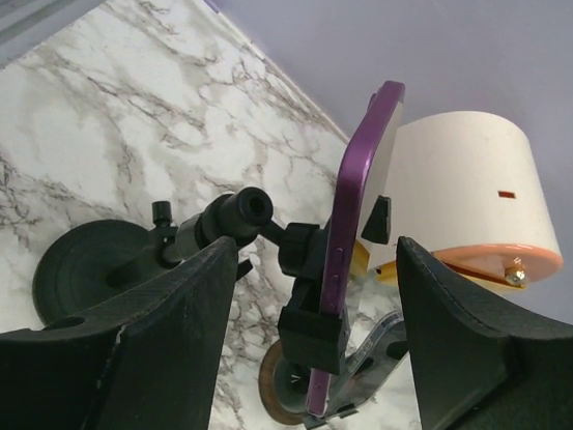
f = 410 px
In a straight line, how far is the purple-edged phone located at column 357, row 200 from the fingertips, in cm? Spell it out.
Four centimetres
